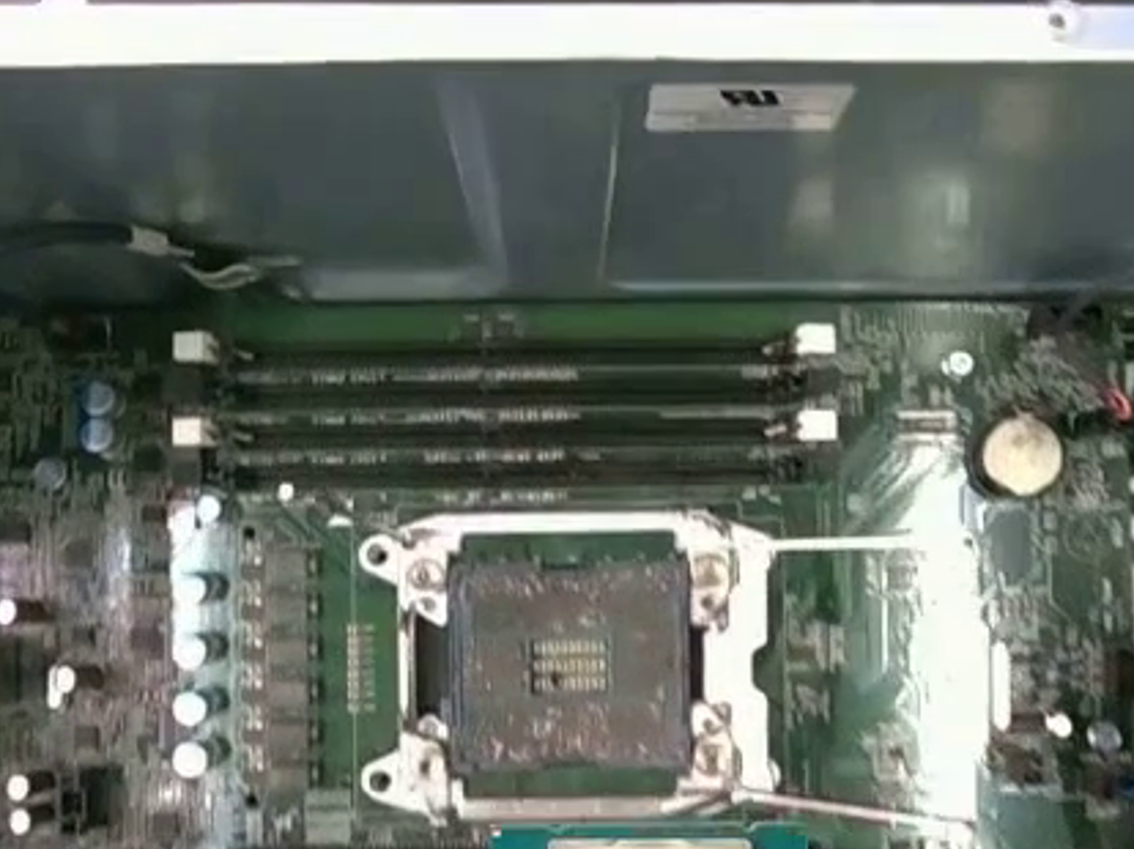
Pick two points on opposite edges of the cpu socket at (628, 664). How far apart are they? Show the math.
Real size ~ 8.5 cm
Edge pixels: (402, 668), (753, 663)
Size in pixels = sqrt((753 - 402)**2 + (668 - 663)**2) = 351 px
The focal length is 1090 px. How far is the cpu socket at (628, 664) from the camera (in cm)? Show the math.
Depth = focal length * real size / size in pixels = 1090 * 8.5 / 351 = 26.4 cm
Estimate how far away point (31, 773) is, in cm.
26.0
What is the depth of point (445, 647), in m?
0.27
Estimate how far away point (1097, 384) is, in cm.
27.6
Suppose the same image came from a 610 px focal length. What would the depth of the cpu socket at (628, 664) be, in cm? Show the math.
Depth = focal length * real size / size in pixels = 610 * 8.5 / 351 = 14.8 cm
